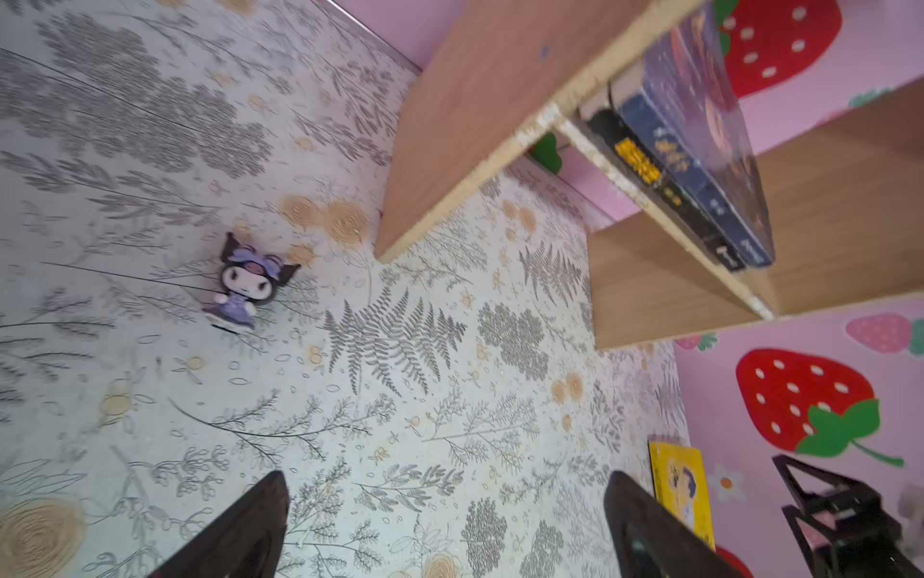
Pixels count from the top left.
Is the black-spined book located at <685, 213> currently to the left of your hand? Yes or no?
Answer:
No
Say right or left: where are the gripper jaws relative to the small figurine located at <250, 283> in the photo?
Answer:
Right
What's the vertical direction in the image for the gripper to approach the black-spined book located at <685, 213>?
Answer:
Up
Would a 0.3 m advance along the gripper axis move the fingertips beyond the level of the small figurine located at <250, 283>? Yes or no?
Answer:
Yes
